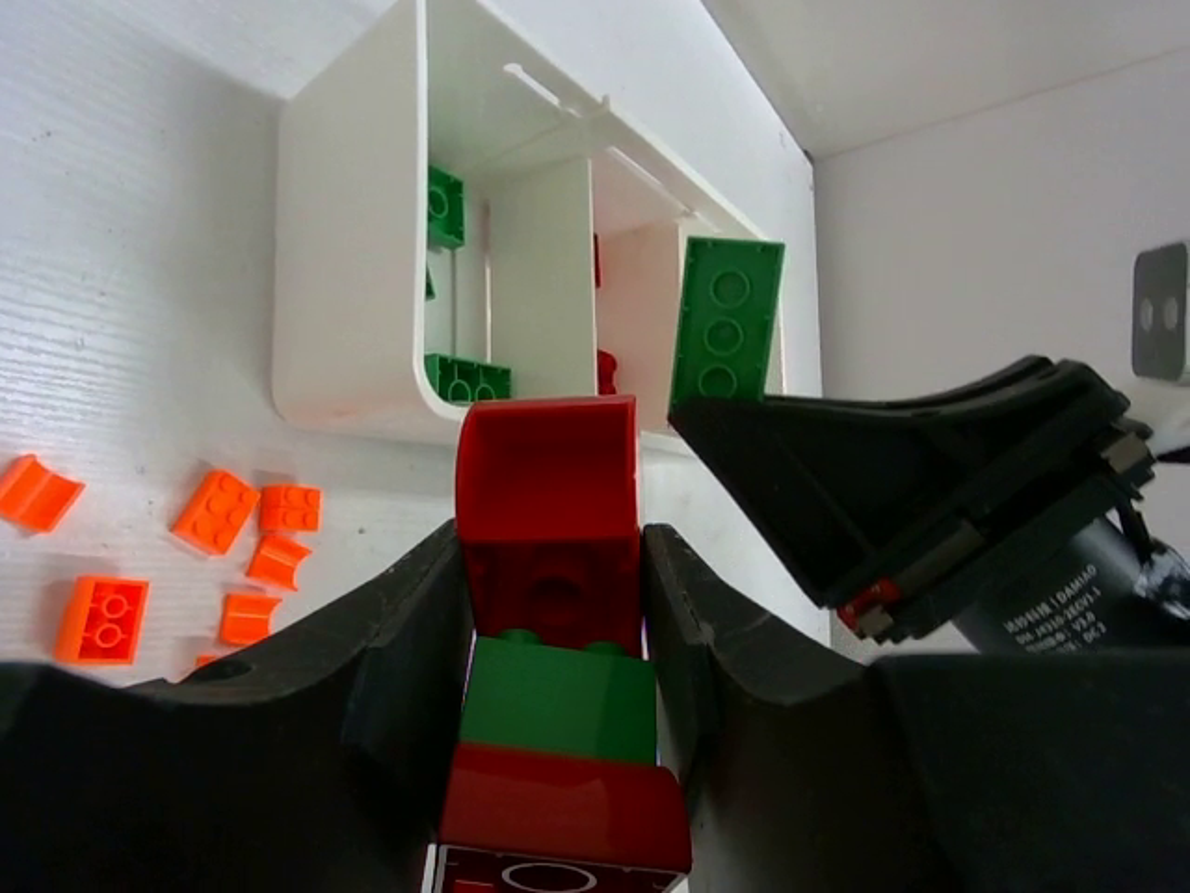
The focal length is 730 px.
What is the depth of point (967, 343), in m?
0.799
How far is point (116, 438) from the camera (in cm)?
21.8
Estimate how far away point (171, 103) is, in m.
0.240
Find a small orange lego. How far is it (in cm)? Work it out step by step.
Location: (220, 506)
Edges: (195, 545), (238, 480)
Span in the image = √((238 − 195)² + (545 − 480)²) = 78 px
Real span ≈ 2.4 cm
Distance = focal length × real span ÷ span in the image = 730 × 2.4 ÷ 78 = 22.5 cm
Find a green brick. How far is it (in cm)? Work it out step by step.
Location: (733, 278)
Edges: (719, 396), (736, 241)
Span in the image = √((736 − 719)² + (396 − 241)²) = 156 px
Real span ≈ 5.1 cm
Distance = focal length × real span ÷ span in the image = 730 × 5.1 ÷ 156 = 23.9 cm
